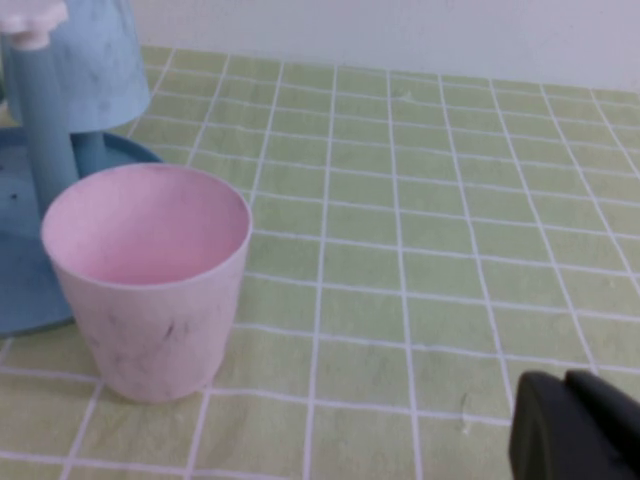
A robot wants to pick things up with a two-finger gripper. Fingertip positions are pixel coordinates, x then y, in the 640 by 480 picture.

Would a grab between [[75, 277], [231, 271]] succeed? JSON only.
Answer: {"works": false, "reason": "too_narrow"}

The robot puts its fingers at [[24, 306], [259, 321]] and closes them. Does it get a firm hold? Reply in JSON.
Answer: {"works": true}

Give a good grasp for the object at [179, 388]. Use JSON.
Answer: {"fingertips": [[38, 283], [262, 265]]}

